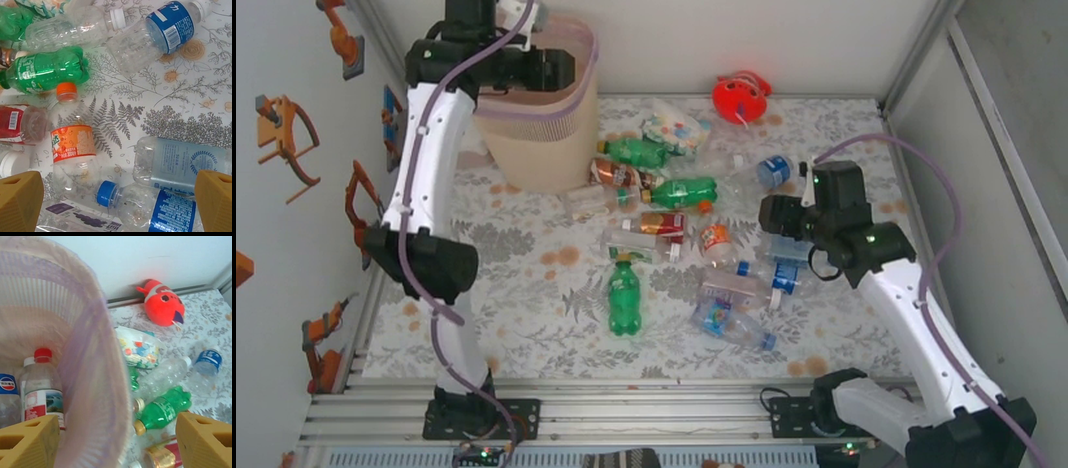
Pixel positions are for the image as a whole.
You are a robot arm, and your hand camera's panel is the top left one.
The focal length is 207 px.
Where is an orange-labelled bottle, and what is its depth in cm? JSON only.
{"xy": [71, 138], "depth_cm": 26.2}
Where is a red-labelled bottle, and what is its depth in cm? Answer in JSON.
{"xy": [5, 122], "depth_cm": 28.8}
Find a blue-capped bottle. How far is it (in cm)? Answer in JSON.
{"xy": [145, 206], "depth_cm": 22.6}
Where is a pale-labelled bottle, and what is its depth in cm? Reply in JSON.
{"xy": [188, 163], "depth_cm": 22.9}
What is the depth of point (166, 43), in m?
0.289
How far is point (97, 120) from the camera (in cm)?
32.4
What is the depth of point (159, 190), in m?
0.239
